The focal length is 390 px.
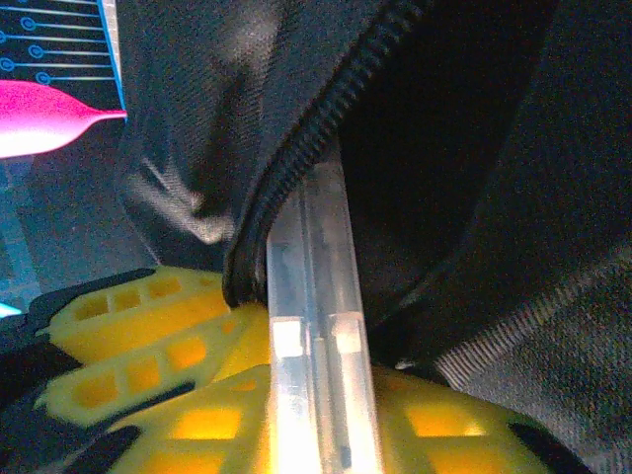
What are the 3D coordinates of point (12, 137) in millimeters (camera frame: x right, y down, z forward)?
(-342, -116, 429)

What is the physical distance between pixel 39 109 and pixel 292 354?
20.16 inches

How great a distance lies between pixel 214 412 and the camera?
0.071m

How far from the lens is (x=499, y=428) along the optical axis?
0.062 meters

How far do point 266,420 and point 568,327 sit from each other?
0.064 meters

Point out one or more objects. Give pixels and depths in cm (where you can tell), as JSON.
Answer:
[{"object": "clear plastic case", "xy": [311, 257]}, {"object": "zipper", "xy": [326, 109], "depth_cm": 6.4}]

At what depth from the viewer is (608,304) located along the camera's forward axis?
73 mm

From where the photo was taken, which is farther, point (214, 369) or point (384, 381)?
point (214, 369)

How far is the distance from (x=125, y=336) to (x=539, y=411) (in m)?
0.116

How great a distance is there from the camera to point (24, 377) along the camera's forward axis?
0.367 ft

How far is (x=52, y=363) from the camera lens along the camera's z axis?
0.114m

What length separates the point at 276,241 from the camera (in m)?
0.077

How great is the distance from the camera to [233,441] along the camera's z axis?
6.0 centimetres

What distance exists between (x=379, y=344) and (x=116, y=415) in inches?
2.98

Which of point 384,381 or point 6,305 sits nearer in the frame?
point 384,381

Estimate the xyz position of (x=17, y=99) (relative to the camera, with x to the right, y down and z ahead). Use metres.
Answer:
(-0.331, -0.156, 0.422)

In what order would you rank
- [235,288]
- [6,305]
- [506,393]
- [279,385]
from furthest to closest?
[6,305] > [235,288] > [506,393] > [279,385]

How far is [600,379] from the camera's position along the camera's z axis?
0.252ft
